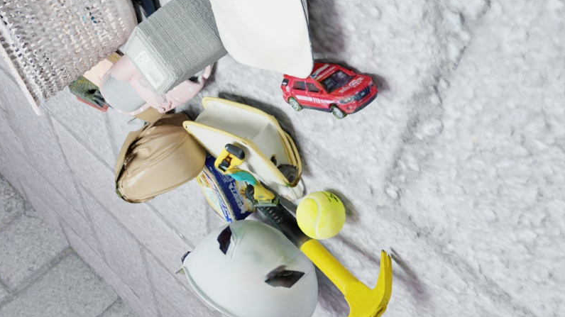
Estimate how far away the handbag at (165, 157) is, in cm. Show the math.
Edge pixels: (115, 190), (202, 146)
Actual size parallel to the image plane ≈ 15.4 cm
Size in pixels = √((202 − 115)² + (190 − 146)²) = 97 px
Focal length ≈ 650 px
Depth = focal length × actual size / size in pixels = 650 × 15.4 / 97 = 103.2 cm
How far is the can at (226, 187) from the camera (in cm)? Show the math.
Edge pixels: (200, 171), (248, 215)
Actual size parallel to the image plane ≈ 10.9 cm
Size in pixels = √((248 − 200)² + (215 − 171)²) = 65 px
Depth = focal length × actual size / size in pixels = 650 × 10.9 / 65 = 109.0 cm
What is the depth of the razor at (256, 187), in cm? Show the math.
Edge pixels: (234, 169), (271, 206)
Actual size parallel to the image plane ≈ 7.5 cm
Size in pixels = √((271 − 234)² + (206 − 169)²) = 52 px
Depth = focal length × actual size / size in pixels = 650 × 7.5 / 52 = 93.8 cm
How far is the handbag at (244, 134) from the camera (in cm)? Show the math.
Edge pixels: (183, 123), (304, 194)
Actual size parallel to the image plane ≈ 20.0 cm
Size in pixels = √((304 − 183)² + (194 − 123)²) = 140 px
Depth = focal length × actual size / size in pixels = 650 × 20.0 / 140 = 92.9 cm
